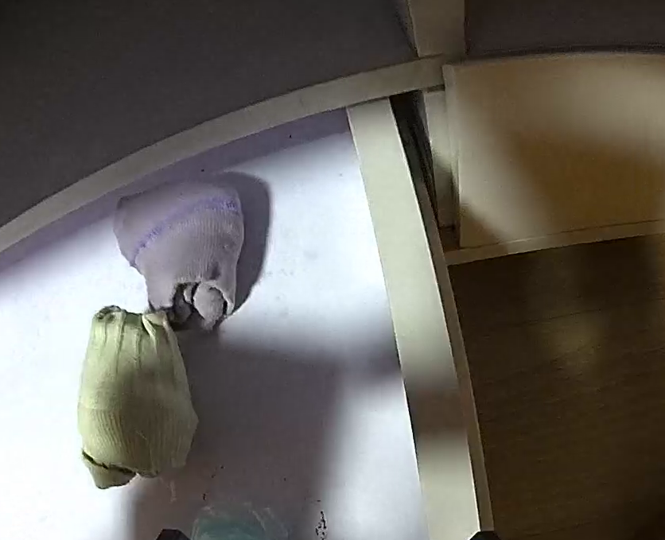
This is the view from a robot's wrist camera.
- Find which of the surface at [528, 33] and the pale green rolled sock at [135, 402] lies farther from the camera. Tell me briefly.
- The farther one is the pale green rolled sock at [135, 402].
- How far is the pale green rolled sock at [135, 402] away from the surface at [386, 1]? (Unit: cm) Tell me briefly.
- ~18.2 cm
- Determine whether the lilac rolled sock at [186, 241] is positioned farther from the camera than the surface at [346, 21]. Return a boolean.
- true
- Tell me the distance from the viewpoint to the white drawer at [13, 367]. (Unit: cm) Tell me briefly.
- Looks like 26.8 cm.
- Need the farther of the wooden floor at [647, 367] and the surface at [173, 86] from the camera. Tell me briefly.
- The wooden floor at [647, 367] sits farther back.
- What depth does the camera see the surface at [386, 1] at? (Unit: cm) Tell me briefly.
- Somewhere near 14.3 cm.
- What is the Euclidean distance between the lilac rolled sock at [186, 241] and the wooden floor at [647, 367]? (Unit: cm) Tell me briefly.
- Looks like 33.7 cm.
